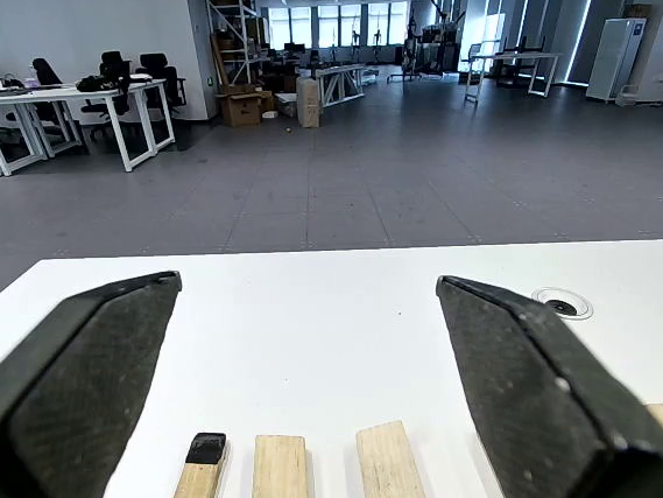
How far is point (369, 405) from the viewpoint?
0.29 metres

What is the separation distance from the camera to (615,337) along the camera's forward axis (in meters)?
0.36

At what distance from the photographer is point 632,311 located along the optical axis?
1.293 ft

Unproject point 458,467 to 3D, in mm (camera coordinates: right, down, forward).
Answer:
(91, 157, 250)

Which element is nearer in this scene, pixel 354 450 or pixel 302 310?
pixel 354 450

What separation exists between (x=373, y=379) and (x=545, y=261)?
315 mm

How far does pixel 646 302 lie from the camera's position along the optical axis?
408 millimetres

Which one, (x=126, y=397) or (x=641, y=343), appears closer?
(x=126, y=397)

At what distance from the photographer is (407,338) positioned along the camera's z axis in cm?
36.3

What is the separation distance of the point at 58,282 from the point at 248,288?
0.26 meters

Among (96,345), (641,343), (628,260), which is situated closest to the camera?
(96,345)

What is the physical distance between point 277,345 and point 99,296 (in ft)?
0.99

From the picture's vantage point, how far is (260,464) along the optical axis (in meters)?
0.23

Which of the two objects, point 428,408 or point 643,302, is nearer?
point 428,408

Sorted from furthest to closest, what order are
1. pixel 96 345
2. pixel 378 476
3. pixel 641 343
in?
pixel 641 343, pixel 378 476, pixel 96 345

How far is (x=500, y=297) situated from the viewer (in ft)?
0.23

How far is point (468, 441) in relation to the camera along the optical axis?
26.7cm

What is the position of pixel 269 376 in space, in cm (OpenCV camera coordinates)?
(-5.8, 11.9, 32.2)

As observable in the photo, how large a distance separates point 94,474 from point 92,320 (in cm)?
2.7

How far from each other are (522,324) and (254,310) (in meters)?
0.37

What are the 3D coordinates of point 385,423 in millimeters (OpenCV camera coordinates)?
(43, 142, 280)

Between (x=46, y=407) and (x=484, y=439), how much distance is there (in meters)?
0.08

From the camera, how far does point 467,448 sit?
0.26 metres
